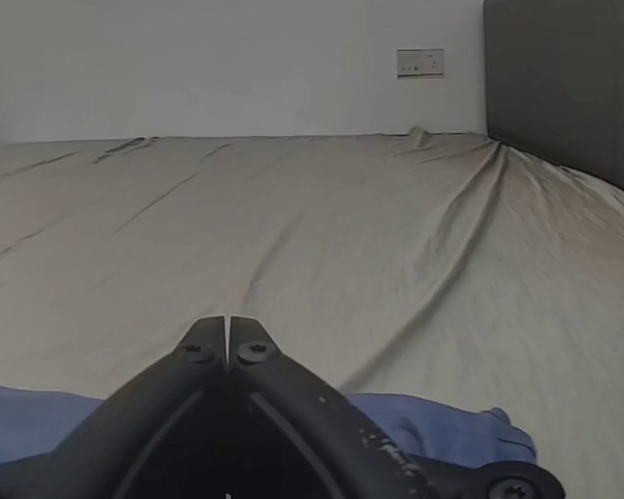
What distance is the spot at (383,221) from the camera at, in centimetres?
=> About 69.6 centimetres
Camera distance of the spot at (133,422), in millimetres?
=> About 69 millimetres
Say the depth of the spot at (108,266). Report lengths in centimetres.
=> About 54.5 centimetres
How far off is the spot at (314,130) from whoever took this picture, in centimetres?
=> About 142.0 centimetres
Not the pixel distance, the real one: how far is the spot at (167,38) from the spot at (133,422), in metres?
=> About 1.496 metres
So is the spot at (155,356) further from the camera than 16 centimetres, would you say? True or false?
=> True
